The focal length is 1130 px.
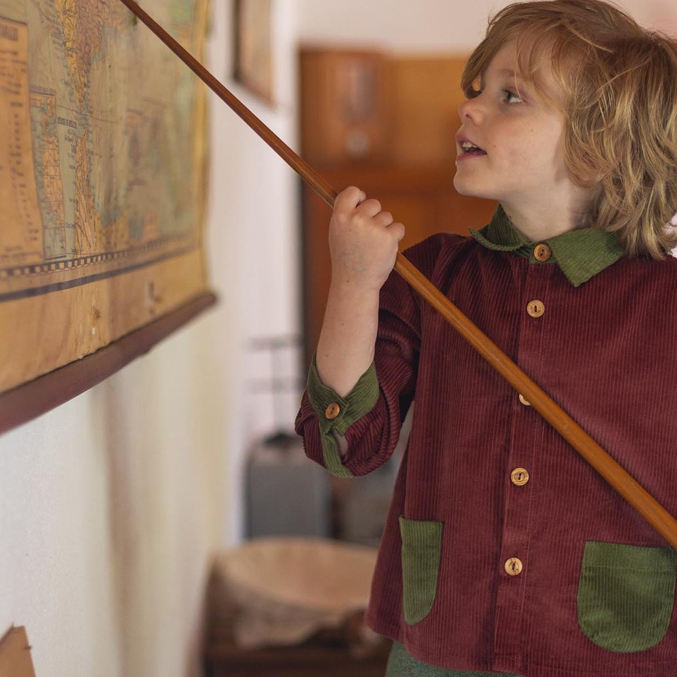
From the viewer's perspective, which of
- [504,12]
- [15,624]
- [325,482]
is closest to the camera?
[15,624]

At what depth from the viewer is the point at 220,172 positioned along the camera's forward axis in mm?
2408

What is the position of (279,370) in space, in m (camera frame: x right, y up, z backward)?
(-0.19, -0.10, -3.60)

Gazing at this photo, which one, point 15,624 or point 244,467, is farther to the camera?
point 244,467

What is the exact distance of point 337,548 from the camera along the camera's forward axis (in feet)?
8.22

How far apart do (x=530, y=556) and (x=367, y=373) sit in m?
0.23

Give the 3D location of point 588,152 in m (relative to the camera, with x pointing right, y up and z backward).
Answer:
(0.24, 0.18, -1.09)

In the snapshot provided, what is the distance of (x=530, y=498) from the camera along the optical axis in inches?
41.9

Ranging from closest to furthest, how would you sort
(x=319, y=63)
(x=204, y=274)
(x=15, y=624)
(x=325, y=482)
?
(x=15, y=624)
(x=204, y=274)
(x=325, y=482)
(x=319, y=63)

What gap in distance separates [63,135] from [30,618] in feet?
1.42

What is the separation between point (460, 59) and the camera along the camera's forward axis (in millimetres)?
4018

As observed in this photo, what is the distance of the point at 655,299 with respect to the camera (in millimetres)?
1083

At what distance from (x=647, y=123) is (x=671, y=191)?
8 centimetres

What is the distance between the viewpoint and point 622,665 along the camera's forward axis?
1.04 m

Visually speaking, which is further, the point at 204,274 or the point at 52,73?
the point at 204,274

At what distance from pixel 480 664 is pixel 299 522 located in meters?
1.88

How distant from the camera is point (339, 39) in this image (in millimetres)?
4070

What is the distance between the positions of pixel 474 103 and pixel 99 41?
1.29ft

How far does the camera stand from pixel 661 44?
1128 mm

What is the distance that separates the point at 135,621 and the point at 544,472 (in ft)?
2.14

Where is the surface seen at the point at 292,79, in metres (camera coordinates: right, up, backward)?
(-0.16, 0.91, -4.05)

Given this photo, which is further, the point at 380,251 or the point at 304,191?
the point at 304,191

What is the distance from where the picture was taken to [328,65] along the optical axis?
3970 mm
